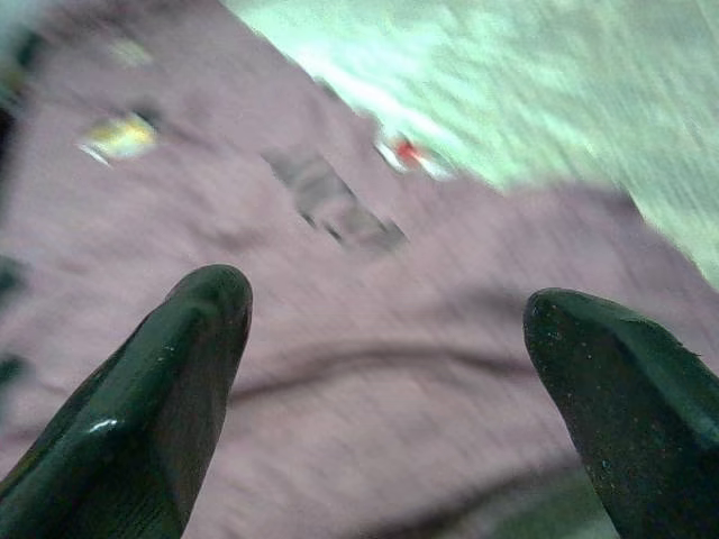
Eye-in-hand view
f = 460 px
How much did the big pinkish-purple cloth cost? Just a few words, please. Can't tell from the photo.
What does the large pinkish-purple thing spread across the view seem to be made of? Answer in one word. Fabric
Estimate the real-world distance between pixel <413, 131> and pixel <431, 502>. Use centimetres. 32.6 centimeters
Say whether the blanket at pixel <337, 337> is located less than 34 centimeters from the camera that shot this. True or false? true
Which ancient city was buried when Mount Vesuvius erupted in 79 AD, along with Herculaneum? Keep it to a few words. Pompeii, in Roman Italy
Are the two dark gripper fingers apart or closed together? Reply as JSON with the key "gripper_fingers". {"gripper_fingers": "apart"}
